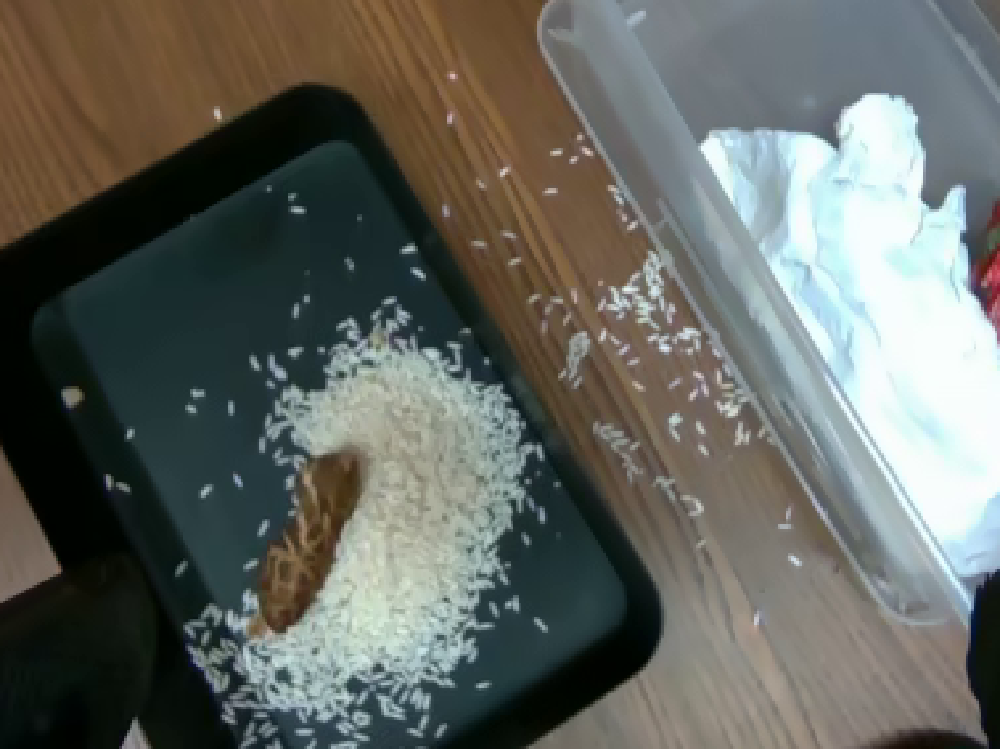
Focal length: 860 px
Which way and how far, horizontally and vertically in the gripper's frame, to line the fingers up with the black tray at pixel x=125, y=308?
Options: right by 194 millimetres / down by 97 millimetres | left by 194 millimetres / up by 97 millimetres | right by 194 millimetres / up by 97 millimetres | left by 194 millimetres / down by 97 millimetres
left by 194 millimetres / down by 97 millimetres

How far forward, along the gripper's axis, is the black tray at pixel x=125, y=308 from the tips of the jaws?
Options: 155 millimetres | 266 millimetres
266 millimetres

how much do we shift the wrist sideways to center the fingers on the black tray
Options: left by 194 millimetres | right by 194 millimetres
left by 194 millimetres

